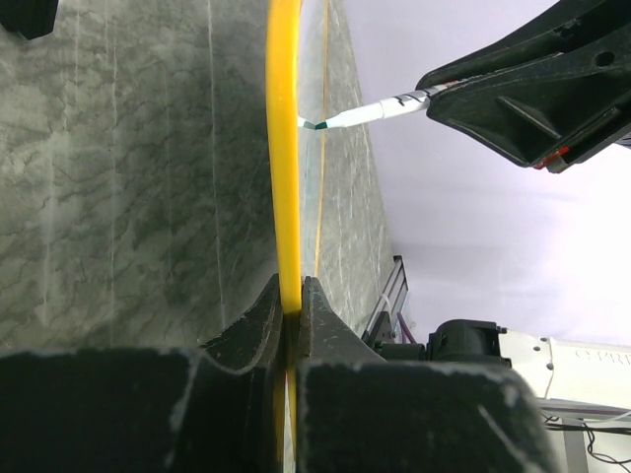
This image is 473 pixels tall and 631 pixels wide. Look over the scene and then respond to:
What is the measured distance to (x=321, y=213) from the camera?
0.408 meters

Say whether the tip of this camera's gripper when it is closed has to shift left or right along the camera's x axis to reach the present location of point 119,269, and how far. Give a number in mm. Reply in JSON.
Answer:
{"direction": "left", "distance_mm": 84}

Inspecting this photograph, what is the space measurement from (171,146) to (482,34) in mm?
571

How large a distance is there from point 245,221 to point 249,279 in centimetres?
4.2

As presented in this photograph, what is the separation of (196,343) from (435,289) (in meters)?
0.610

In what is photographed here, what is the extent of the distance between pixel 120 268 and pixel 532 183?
0.640 m

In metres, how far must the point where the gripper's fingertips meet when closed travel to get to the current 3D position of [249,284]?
0.129

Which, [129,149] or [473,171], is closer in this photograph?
[129,149]

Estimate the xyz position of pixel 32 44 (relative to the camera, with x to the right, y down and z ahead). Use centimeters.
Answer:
(-11.2, -7.7, 15.2)

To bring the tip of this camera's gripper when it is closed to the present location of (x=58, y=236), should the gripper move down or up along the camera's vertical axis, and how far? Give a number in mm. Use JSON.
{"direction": "up", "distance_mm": 19}

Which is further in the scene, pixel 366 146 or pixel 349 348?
pixel 366 146

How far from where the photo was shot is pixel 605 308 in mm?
672

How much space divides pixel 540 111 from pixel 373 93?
1.616 feet

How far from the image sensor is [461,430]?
3.0 cm

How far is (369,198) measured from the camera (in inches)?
23.48

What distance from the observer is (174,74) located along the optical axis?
8.87 inches

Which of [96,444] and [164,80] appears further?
[164,80]

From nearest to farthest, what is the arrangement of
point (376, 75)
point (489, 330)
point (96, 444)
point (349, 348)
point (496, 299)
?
point (96, 444), point (349, 348), point (489, 330), point (376, 75), point (496, 299)

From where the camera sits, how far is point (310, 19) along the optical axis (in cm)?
44.8

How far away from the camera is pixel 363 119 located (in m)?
0.198

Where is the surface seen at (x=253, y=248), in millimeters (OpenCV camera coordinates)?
(-44, 7, 282)

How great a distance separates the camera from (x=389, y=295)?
630 millimetres

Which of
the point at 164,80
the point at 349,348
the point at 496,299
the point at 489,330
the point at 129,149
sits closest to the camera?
the point at 349,348

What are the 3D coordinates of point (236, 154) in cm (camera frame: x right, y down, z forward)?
(-5.6, -6.0, 27.5)

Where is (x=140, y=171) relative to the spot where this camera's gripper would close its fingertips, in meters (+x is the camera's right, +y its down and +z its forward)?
(-0.082, -0.052, 0.045)

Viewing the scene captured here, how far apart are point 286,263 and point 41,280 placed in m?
0.110

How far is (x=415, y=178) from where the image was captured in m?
0.676
